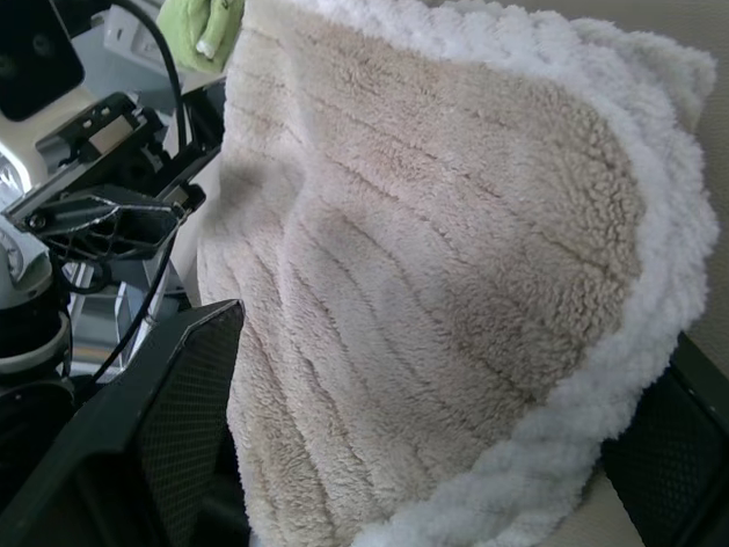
Query: How far does the camera sit from point (143, 166)? Roughly is fine.
Result: 190 mm.
Query: Distance between point (143, 166) and point (261, 38) please
Roughly is fine.
Result: 77 mm.
Query: Point (261, 38) or point (313, 228): which one is farther away from the camera?
Result: Point (261, 38).
